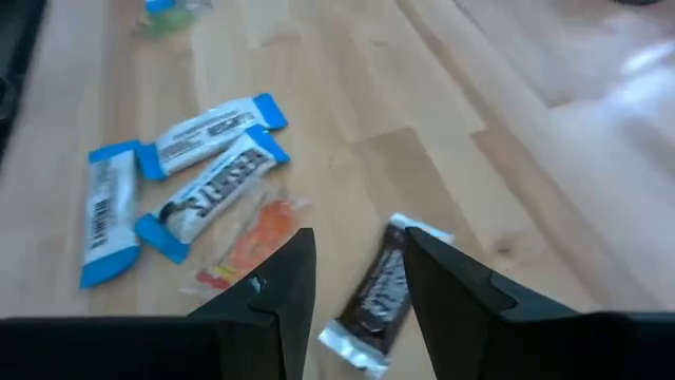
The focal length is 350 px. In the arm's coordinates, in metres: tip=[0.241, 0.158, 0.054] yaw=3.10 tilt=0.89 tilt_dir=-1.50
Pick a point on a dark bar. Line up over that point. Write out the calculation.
Dark bar: pixel (381, 290)
Going straight down, the gripper lands at: (376, 292)
Error right in the image ≈ 0.002 m
Error up in the image ≈ 0.000 m
Image right, in the arm's axes = (cos(yaw), sin(yaw)) = (cos(3.10), sin(3.10)) = (-0.999, 0.042)
Image up, in the arm's axes = (-sin(yaw), cos(yaw)) = (-0.042, -0.999)
Move = error right × image right + error up × image up = 0.002 × (-0.999, 0.042) + 0.000 × (-0.042, -0.999) = (-0.002, 0.000) m
New position = tip + move = (0.241, 0.158) + (-0.002, 0.000) = (0.239, 0.158) m
Length of the move = √((-0.002)² + 0.000²) = 0.002 m
Already lined up (within 0.02 m)? 0.002 < 0.02, so yes
